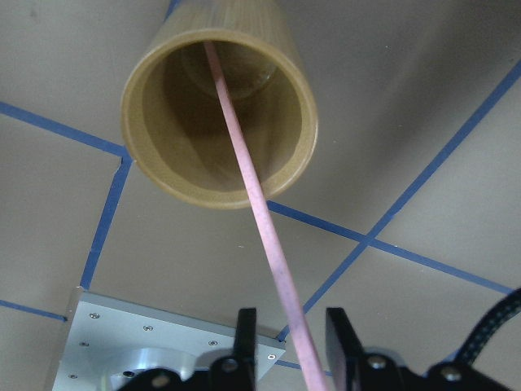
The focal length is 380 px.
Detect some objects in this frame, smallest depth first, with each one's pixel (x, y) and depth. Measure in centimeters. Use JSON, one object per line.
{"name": "bamboo cup", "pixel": [174, 128], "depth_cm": 20.2}
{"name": "silver metal plate", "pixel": [109, 341], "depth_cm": 44.3}

